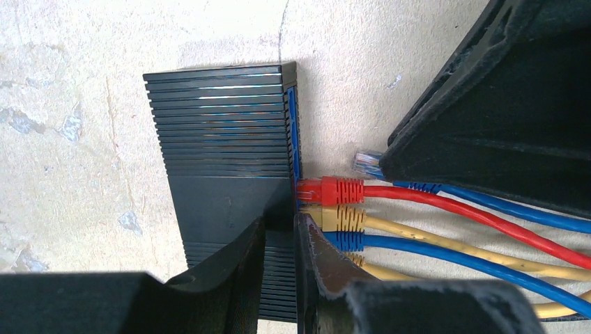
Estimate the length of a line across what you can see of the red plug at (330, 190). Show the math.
Physical span ≈ 1.4 cm
Edges: (330, 177), (330, 205)
Span in pixels = 205 − 177 = 28 px
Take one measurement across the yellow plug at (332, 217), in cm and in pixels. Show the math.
Physical span ≈ 1.3 cm
Edges: (332, 231), (333, 206)
Span in pixels = √((333 − 332)² + (231 − 206)²) = 25 px
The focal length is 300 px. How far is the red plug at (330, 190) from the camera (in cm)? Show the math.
Depth = focal length × physical span / span in pixels = 300 × 1.4 / 28 = 15.0 cm
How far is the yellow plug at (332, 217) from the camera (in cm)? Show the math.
Depth = focal length × physical span / span in pixels = 300 × 1.3 / 25 = 15.6 cm
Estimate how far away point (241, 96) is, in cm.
12.7
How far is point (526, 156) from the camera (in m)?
0.10
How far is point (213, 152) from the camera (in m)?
0.14
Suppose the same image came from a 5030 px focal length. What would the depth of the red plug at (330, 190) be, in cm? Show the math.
Depth = focal length × physical span / span in pixels = 5030 × 1.4 / 28 = 251.5 cm
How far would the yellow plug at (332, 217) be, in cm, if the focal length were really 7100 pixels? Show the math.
Depth = focal length × physical span / span in pixels = 7100 × 1.3 / 25 = 369.2 cm
